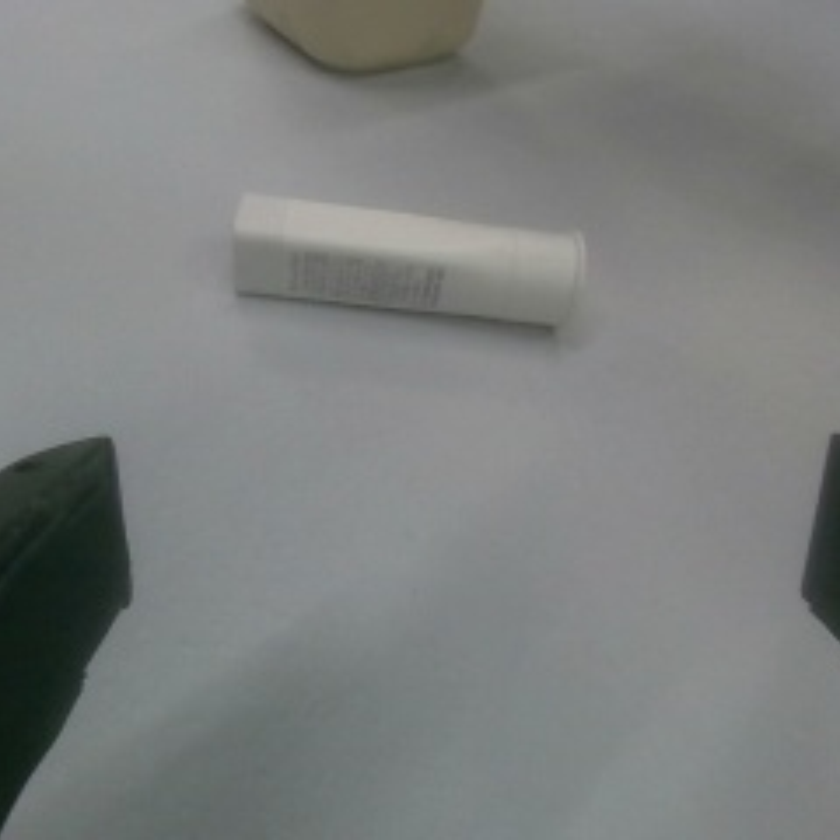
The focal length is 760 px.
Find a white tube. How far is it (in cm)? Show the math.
Pixel: (316, 253)
Edges: (237, 242), (578, 280)
Apparent size = √((578 - 237)² + (280 - 242)²) = 343 px
Actual size ≈ 8.6 cm
Distance = focal length × actual size / apparent size = 760 × 8.6 / 343 = 19.1 cm
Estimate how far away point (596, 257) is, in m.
0.239
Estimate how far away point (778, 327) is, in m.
0.232
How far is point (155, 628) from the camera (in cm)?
13.7
